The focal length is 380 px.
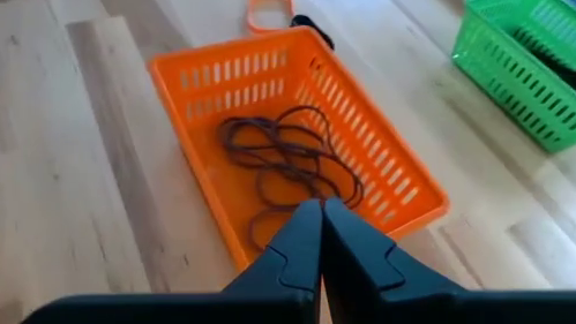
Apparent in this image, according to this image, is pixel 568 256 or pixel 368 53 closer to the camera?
pixel 568 256

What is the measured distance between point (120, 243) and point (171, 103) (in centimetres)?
8.4

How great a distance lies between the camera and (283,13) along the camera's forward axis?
1.151 ft

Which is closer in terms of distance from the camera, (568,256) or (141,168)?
(141,168)

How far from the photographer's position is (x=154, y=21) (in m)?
0.32

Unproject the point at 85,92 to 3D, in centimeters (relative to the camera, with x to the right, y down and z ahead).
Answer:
(-14.2, -4.9, 26.2)

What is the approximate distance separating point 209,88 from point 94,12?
0.15 m

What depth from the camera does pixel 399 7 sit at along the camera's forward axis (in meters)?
0.39

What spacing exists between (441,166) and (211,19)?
0.23m

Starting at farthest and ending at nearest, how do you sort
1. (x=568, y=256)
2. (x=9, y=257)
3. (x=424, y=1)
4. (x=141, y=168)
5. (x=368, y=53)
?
(x=424, y=1) → (x=368, y=53) → (x=568, y=256) → (x=141, y=168) → (x=9, y=257)

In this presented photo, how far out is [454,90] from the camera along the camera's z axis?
0.33 meters

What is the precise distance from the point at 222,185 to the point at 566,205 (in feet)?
0.84

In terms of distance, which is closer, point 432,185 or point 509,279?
point 432,185

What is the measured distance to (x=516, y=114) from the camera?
1.040ft

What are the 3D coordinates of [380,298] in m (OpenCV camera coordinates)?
(0.014, 0.021, 0.058)

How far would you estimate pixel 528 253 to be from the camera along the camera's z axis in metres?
0.25

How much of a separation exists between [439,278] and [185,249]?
0.17 meters

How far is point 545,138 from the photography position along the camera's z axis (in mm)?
303

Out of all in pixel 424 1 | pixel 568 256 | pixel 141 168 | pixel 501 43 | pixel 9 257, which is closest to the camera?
pixel 9 257

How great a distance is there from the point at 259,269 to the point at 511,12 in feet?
1.35

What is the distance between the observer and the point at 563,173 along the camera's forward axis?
11.79 inches

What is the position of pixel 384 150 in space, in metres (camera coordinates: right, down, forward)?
(0.057, -0.007, 0.220)

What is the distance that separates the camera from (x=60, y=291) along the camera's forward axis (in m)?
0.19
